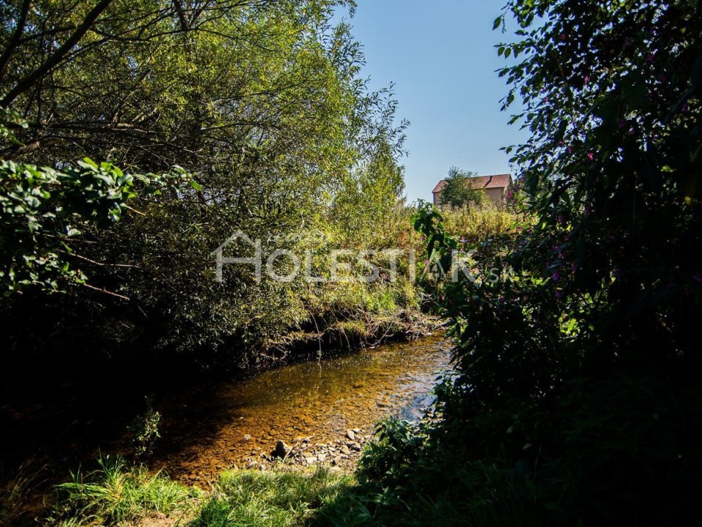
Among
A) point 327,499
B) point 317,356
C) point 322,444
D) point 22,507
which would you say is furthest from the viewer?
point 317,356

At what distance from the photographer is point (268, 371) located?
27.2ft

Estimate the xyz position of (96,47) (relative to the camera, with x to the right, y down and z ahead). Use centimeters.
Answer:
(-287, -244, 444)

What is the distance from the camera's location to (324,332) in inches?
370

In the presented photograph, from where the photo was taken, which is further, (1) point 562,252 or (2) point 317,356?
(2) point 317,356

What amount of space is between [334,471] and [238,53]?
17.7ft

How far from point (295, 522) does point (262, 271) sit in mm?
3561

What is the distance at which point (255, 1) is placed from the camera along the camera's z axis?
4555 mm

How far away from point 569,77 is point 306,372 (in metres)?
7.21

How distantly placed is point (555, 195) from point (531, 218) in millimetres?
1341

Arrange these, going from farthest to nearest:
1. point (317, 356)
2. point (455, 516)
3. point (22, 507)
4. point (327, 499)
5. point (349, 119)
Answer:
point (317, 356) > point (349, 119) > point (22, 507) > point (327, 499) > point (455, 516)

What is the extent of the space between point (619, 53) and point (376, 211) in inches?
217

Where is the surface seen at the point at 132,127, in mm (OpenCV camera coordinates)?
(-2445, -1521, 4398)

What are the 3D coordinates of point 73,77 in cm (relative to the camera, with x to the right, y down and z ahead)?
(-329, -220, 468)

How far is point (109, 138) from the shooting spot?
4541mm

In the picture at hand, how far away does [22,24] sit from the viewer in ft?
9.78

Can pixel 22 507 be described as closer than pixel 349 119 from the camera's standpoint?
Yes

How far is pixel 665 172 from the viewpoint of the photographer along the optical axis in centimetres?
164

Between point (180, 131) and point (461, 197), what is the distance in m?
32.1

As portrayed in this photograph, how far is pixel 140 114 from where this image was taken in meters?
4.70

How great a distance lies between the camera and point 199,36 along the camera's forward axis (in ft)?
14.7

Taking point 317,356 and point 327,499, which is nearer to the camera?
point 327,499

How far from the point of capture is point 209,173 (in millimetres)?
5451
